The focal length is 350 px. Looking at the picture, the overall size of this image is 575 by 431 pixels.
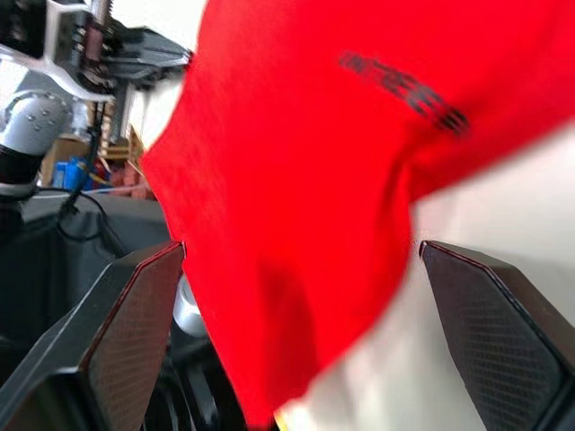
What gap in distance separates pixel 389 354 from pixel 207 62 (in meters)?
0.188

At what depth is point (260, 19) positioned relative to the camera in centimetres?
17.1

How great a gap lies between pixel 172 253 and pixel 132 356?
0.031 m

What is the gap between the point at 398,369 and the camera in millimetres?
104

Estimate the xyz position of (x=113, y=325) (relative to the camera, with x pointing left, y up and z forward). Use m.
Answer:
(0.030, -0.020, 0.061)

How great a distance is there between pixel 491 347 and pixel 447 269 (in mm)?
22

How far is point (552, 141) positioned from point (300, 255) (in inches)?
3.20

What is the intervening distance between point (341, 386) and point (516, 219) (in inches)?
3.03

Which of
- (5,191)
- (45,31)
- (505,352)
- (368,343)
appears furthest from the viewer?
(5,191)

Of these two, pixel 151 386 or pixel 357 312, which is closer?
pixel 151 386

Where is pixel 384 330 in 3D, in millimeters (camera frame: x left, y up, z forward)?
(-30, -37, 108)

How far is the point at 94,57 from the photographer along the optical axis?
0.236 m

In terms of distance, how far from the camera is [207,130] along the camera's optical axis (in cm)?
20.6

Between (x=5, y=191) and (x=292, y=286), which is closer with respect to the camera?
(x=292, y=286)

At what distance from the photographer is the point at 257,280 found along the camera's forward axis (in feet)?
0.472

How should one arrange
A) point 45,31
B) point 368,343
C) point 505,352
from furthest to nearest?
point 45,31 → point 368,343 → point 505,352

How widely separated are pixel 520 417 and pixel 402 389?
0.149 ft

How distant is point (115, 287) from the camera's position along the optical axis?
66 millimetres

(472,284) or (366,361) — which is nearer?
(472,284)

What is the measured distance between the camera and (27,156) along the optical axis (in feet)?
1.173

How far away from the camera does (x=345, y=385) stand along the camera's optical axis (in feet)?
0.389

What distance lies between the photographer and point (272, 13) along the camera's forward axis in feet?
0.534

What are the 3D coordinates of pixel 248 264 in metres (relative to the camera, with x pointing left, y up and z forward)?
(0.017, -0.022, 0.152)
